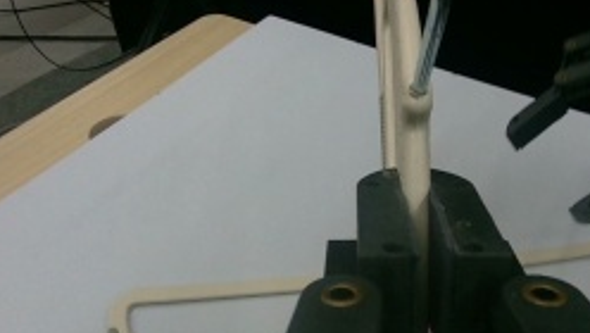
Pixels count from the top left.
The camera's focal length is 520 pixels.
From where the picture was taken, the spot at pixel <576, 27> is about 82 cm away.
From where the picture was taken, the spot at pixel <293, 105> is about 51 cm away.
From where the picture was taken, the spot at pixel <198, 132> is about 49 cm away.
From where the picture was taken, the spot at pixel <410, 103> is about 10 cm away.
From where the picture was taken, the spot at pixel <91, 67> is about 174 cm away.
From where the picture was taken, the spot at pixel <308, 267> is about 38 cm away.
